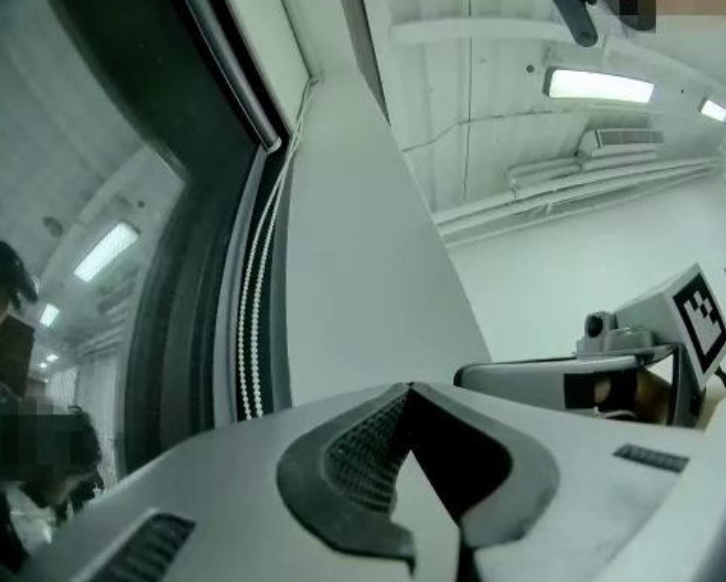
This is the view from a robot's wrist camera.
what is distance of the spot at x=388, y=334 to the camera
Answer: ~273 millimetres
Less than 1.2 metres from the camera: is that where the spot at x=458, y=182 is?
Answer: no
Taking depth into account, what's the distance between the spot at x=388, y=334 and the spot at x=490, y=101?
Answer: ~1995 millimetres
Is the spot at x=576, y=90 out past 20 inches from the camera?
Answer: yes
